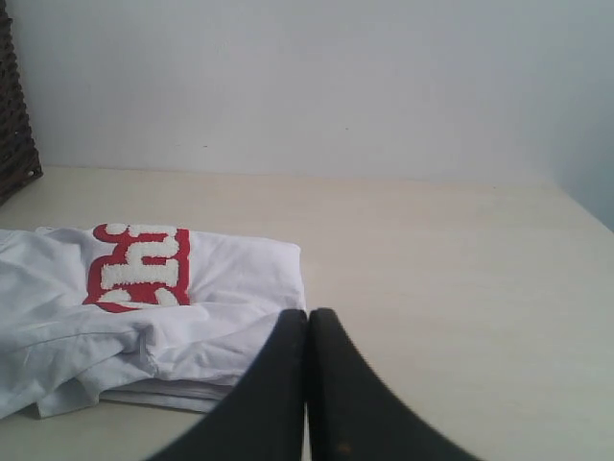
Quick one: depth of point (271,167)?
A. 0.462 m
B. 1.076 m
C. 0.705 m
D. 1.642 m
C. 0.705 m
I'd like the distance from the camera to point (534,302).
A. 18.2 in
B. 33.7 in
A. 18.2 in
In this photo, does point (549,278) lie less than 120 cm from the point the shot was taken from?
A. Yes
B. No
A. Yes
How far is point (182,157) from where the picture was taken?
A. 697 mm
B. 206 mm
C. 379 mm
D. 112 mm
A. 697 mm
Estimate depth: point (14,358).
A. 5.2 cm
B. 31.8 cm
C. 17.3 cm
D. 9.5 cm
B. 31.8 cm
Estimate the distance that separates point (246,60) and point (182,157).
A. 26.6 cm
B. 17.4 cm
B. 17.4 cm
